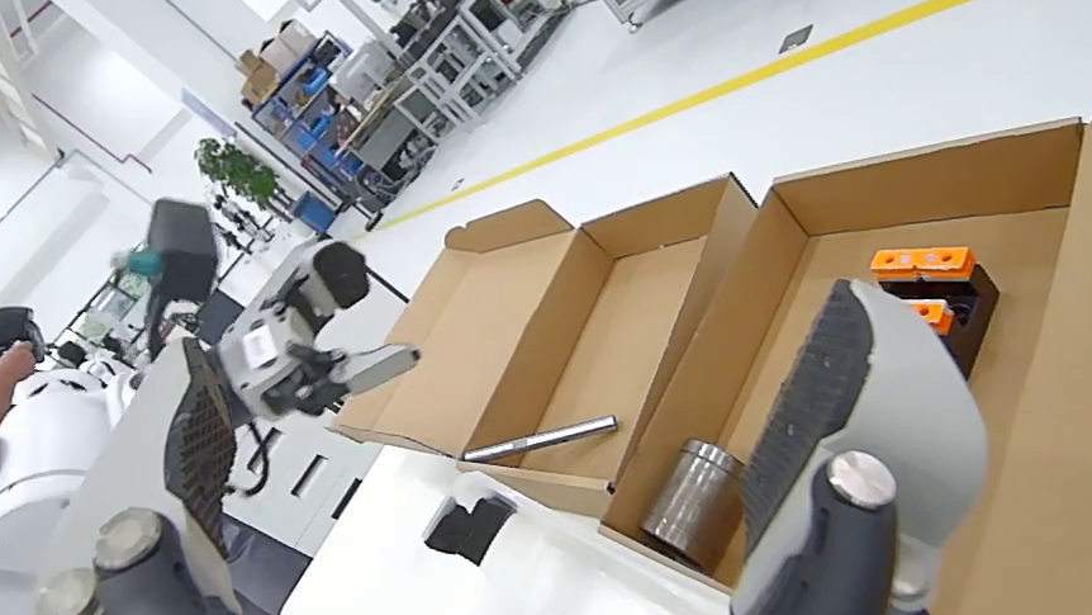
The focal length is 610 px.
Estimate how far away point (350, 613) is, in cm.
68.1
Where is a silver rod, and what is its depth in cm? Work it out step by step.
Pixel: (603, 422)
Edge pixels: (461, 460), (617, 421)
Span in pixels = √((617 − 461)² + (460 − 421)²) = 161 px
Physical span ≈ 15.7 cm
Depth = focal length × physical span ÷ span in pixels = 610 × 15.7 ÷ 161 = 59.5 cm
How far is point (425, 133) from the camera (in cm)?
540.5
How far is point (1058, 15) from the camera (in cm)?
142.5
